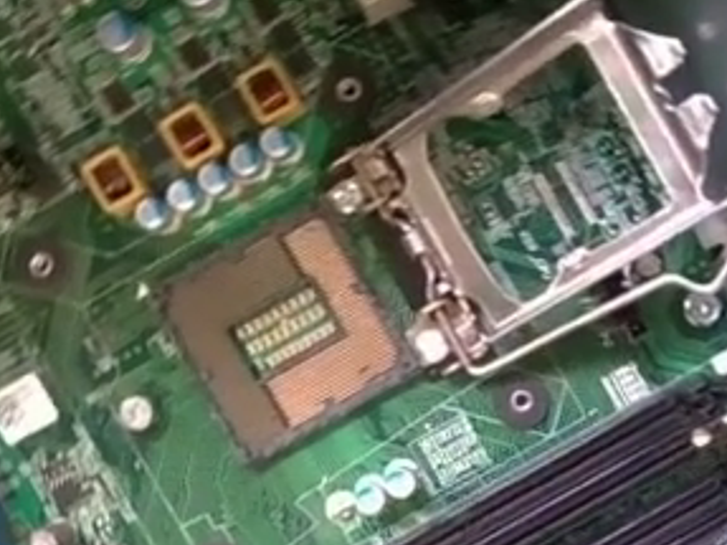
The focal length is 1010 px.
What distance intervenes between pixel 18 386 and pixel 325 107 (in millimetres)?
88

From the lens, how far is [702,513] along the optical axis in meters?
0.200

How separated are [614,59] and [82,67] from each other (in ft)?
0.360

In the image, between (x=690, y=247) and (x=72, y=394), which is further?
(x=72, y=394)

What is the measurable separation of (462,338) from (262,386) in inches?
1.71

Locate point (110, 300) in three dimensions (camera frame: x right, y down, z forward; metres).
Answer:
(-0.053, 0.007, 0.220)

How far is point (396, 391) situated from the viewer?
0.698 feet

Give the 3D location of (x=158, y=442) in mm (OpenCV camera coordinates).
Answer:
(-44, 37, 217)

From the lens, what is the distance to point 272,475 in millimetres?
214

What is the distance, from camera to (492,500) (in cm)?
20.3

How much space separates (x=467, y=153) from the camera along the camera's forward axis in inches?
8.44

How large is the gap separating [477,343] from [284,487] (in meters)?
0.052

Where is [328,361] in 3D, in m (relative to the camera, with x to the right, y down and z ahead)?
(-0.007, 0.019, 0.213)

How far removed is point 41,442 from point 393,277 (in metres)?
0.083

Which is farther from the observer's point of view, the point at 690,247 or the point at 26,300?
the point at 26,300

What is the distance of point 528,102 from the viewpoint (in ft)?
0.701

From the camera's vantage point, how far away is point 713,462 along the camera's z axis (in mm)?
199

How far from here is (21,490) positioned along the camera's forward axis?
219mm

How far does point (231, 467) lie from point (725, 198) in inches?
4.52

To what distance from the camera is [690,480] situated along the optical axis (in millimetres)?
200
